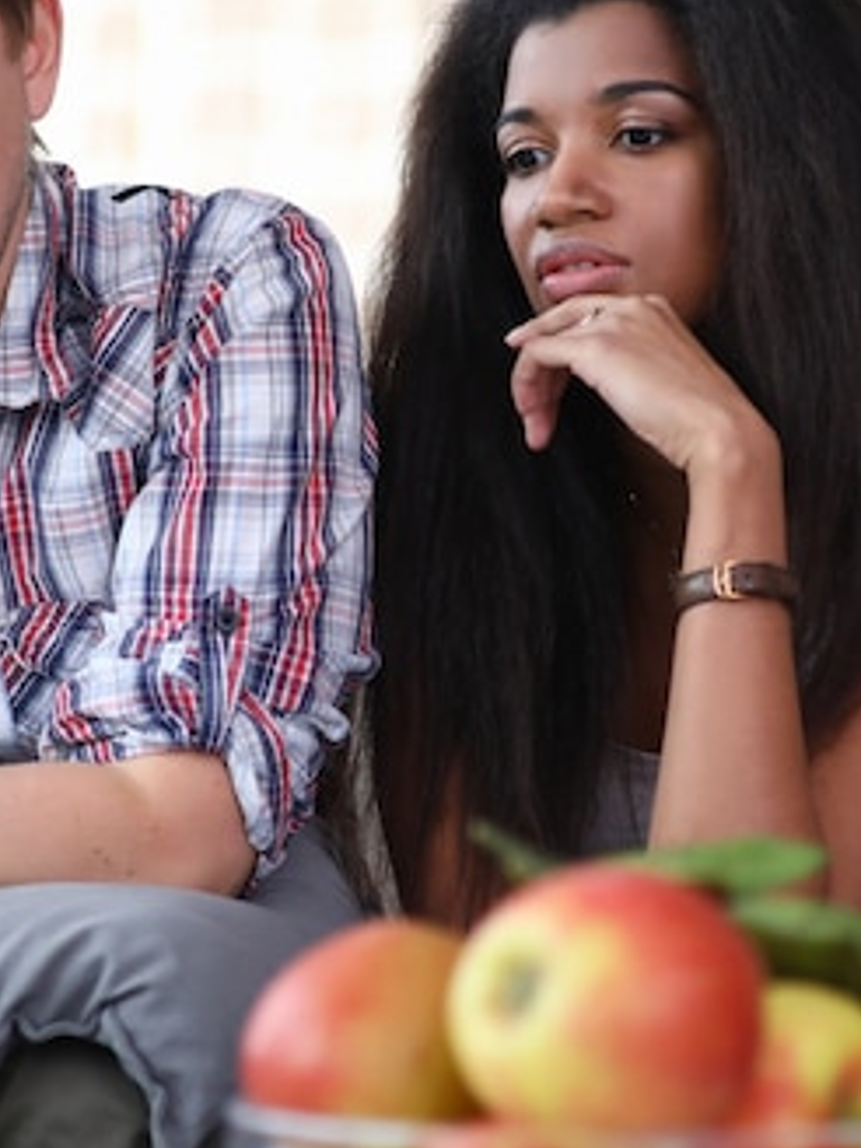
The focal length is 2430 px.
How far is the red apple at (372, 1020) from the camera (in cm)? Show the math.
Edge pixels: (239, 1095), (471, 1095)
Real size ≈ 4.8 cm
Size in pixels = 471 - 239 = 232 px
Distance from the camera = focal length × real size / size in pixels = 2430 × 4.8 / 232 = 50.3 cm
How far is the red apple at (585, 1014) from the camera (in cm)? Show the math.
Edge pixels: (445, 998), (761, 998)
Real size ≈ 6.1 cm
Size in pixels = 761 - 445 = 316 px
Distance from the camera = focal length × real size / size in pixels = 2430 × 6.1 / 316 = 46.9 cm
